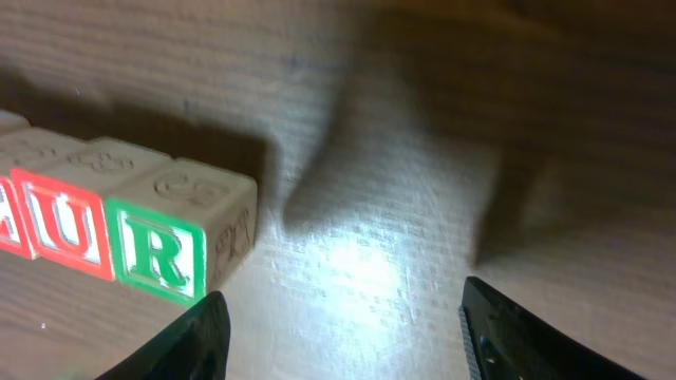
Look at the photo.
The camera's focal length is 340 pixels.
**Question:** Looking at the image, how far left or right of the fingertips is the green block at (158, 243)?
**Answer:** 5 centimeters to the left.

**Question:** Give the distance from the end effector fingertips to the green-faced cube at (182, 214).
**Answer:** 5 centimeters.

